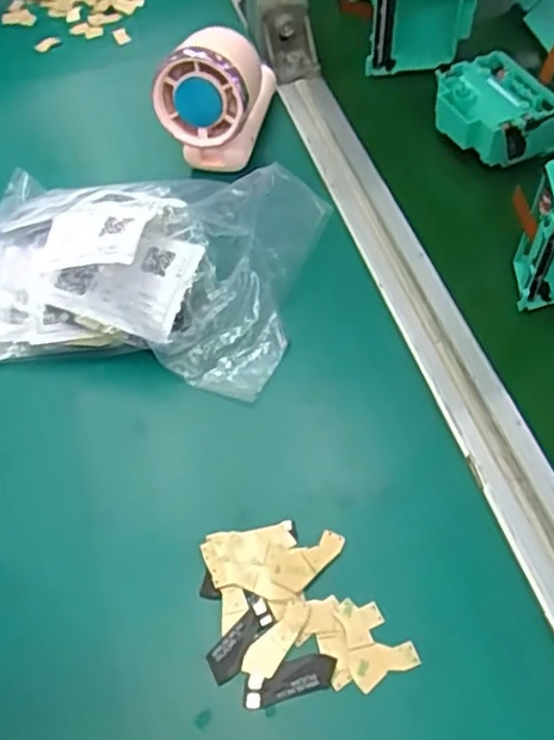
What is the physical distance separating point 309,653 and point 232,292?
19.1 centimetres

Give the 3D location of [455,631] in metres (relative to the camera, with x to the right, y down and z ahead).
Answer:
(0.076, 0.112, 0.312)

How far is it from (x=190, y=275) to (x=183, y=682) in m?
0.20

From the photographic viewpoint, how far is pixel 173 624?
0.32 meters

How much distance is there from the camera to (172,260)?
40.6 centimetres

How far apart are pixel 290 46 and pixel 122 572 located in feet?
1.40

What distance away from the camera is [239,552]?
0.34m

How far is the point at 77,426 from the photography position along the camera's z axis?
39.1 centimetres

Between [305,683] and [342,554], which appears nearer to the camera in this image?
[305,683]

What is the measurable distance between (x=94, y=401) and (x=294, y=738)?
0.651ft

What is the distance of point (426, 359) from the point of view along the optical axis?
0.40 m

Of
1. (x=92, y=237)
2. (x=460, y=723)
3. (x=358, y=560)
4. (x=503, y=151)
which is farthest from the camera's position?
(x=503, y=151)

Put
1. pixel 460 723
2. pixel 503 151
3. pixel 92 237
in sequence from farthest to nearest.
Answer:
1. pixel 503 151
2. pixel 92 237
3. pixel 460 723

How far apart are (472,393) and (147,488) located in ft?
0.58

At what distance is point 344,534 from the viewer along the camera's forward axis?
341mm

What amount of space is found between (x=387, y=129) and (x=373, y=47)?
61mm

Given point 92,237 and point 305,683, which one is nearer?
point 305,683

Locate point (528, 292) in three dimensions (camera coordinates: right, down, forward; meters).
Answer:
(0.144, -0.044, 0.420)

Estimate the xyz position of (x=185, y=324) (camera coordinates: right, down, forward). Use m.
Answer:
(-0.049, -0.024, 0.394)

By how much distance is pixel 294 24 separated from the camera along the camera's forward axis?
0.57 m

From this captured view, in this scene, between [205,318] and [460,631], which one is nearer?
[460,631]

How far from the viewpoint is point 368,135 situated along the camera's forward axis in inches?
23.21

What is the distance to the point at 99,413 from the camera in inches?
15.47
